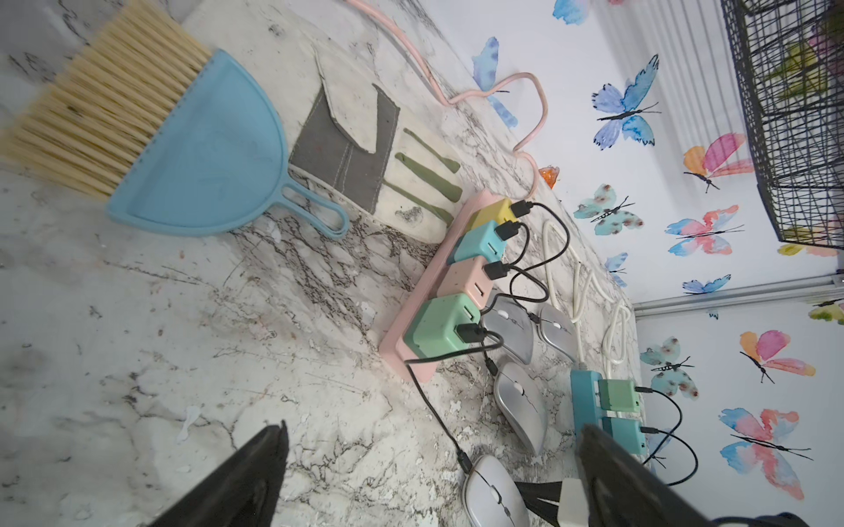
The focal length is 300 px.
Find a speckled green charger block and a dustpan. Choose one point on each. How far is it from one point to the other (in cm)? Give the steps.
Speckled green charger block: pixel (441, 328), depth ≈ 19.9 cm
Dustpan: pixel (201, 154), depth ≈ 17.4 cm
Offset across the image ≈ 17.5 cm
Depth offset = 19.9 - 17.4 = 2.5 cm
Total distance = sqrt(offset across the image^2 + depth offset^2) = sqrt(17.5^2 + 2.5^2) = 17.7 cm
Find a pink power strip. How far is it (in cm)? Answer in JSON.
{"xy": [413, 300], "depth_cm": 25.7}
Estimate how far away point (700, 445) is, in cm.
65.1
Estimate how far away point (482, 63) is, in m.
0.467
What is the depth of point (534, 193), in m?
0.523
